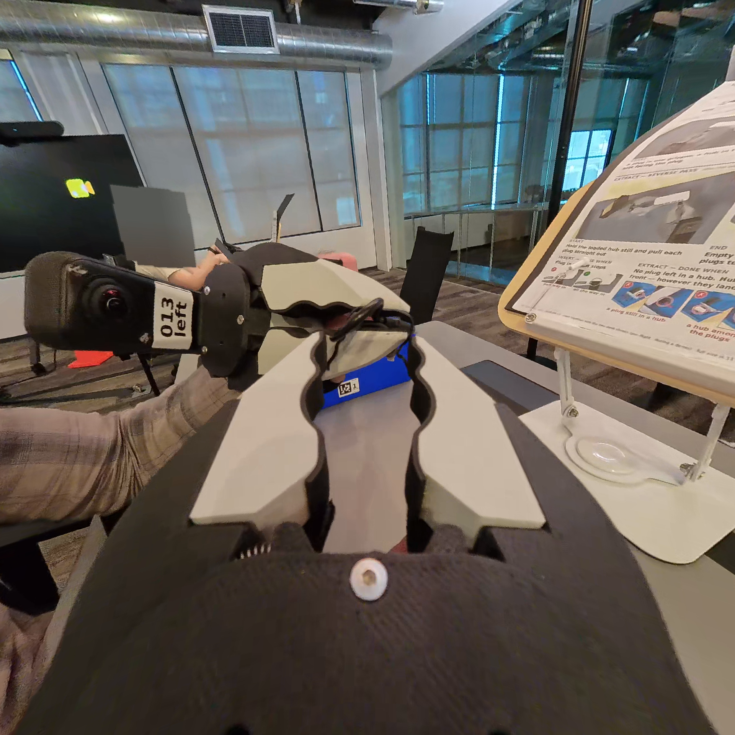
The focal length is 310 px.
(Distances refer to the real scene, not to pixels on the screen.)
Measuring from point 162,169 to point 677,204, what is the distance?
17.446 feet

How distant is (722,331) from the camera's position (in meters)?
0.25

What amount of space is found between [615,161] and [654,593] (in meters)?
0.48

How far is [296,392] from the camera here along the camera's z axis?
9.5cm

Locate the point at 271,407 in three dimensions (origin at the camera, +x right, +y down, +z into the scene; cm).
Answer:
(-2.8, 1.2, 9.0)

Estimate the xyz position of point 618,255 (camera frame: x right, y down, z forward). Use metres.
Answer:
(0.276, -0.123, 0.340)

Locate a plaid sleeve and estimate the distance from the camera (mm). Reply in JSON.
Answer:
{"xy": [99, 457], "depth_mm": 336}

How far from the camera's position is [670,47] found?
10.946 ft

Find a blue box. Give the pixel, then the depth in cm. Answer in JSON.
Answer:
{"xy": [374, 378], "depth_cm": 57.2}

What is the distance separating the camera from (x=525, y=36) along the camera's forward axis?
3901 mm

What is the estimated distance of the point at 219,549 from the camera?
0.187 ft

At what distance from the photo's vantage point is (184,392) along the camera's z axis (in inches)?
13.04

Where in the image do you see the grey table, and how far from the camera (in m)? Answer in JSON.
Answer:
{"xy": [366, 457], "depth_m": 0.440}

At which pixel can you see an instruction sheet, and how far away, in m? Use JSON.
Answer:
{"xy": [644, 246], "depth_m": 0.323}

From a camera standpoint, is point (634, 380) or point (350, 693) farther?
point (634, 380)

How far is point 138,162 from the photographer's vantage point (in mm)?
3885

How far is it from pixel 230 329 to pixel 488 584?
189 mm

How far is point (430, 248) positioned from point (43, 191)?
3.41 m

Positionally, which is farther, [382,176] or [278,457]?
[382,176]

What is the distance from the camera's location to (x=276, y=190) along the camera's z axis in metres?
4.63

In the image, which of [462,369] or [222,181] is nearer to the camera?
[462,369]
